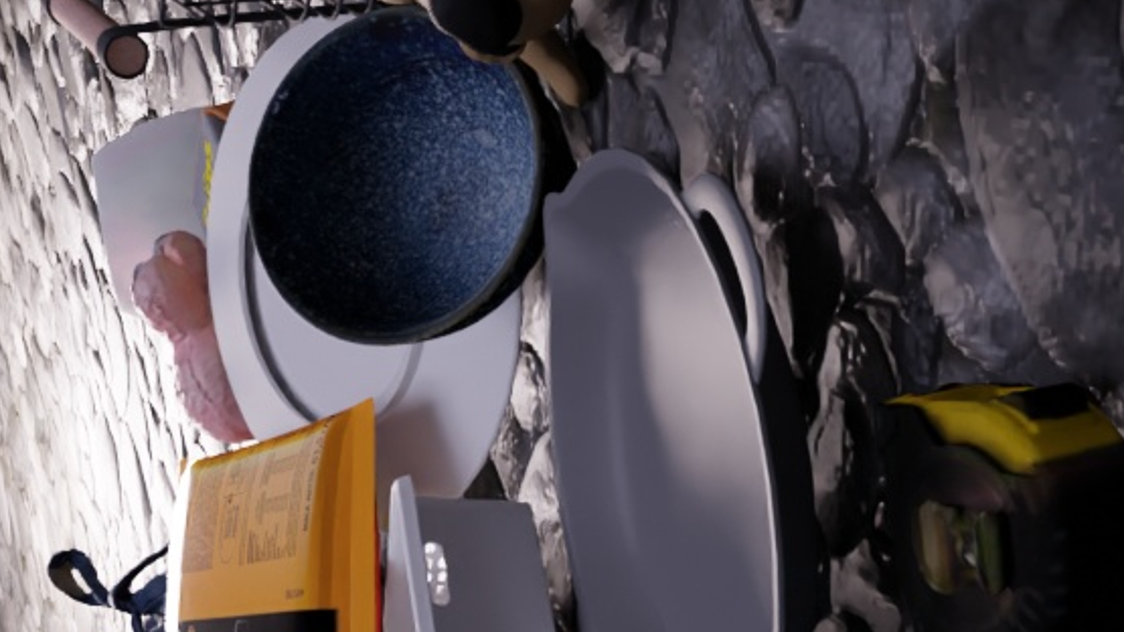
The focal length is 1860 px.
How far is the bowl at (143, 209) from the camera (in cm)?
97.2
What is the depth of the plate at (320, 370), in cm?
75.2
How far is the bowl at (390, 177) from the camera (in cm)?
65.1
